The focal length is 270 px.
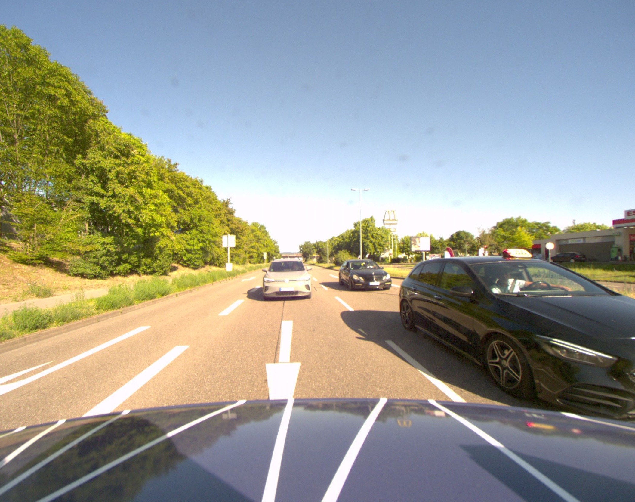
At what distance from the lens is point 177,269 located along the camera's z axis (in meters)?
25.0

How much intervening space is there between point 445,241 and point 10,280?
2759 inches

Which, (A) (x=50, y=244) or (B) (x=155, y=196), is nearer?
(A) (x=50, y=244)

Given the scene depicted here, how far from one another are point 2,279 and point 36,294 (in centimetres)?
218

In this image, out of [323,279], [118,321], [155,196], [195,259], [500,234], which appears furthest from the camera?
[500,234]

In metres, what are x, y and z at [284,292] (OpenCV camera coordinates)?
(-1.33, 1.58, 10.23)

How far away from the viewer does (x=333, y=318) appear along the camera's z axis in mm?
7707

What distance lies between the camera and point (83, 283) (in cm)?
1283

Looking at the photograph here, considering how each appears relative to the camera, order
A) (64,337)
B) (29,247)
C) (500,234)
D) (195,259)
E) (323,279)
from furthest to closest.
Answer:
(500,234) > (195,259) > (323,279) > (29,247) > (64,337)

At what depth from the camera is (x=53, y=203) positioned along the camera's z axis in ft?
51.0

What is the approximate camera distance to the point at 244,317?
7.94 meters

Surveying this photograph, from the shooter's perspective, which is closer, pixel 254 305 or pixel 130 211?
pixel 254 305

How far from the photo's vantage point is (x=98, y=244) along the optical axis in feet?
44.6

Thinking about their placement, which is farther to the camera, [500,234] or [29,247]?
[500,234]

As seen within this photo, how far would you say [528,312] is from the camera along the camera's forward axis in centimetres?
349

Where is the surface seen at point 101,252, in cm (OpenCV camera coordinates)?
(-1176, 9, 1371)

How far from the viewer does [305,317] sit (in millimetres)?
7858

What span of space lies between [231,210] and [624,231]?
52.8 metres

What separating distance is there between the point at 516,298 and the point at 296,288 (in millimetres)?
6922

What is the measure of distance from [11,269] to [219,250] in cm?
2590

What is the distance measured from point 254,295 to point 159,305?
161 inches

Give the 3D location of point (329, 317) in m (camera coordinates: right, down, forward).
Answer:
(0.30, 1.90, 7.86)

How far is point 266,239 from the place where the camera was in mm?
75770
